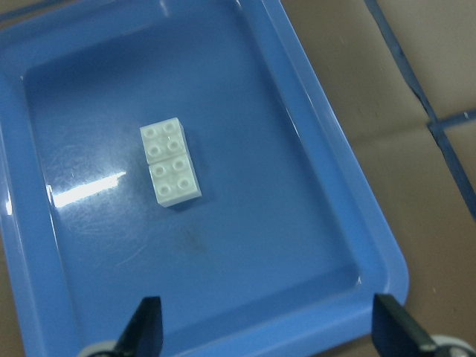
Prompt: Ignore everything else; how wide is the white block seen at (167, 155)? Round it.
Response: roughly 3 cm

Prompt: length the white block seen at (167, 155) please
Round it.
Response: roughly 7 cm

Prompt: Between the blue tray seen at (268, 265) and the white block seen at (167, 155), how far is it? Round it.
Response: roughly 12 cm

